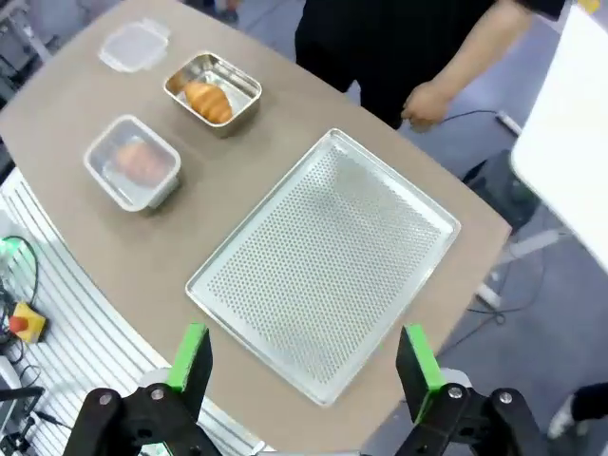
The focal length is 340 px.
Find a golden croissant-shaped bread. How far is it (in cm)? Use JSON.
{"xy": [207, 99], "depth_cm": 59.8}
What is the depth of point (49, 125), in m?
0.63
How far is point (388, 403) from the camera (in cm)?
52.0
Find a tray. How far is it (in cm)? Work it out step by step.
Pixel: (324, 266)
Edges: (253, 352), (396, 172)
Span in the image = √((396 − 253)² + (352 − 172)²) = 230 px
Real span ≈ 40.6 cm
Distance from the camera = focal length × real span ÷ span in the image = 340 × 40.6 ÷ 230 = 60.0 cm
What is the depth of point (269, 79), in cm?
67.2
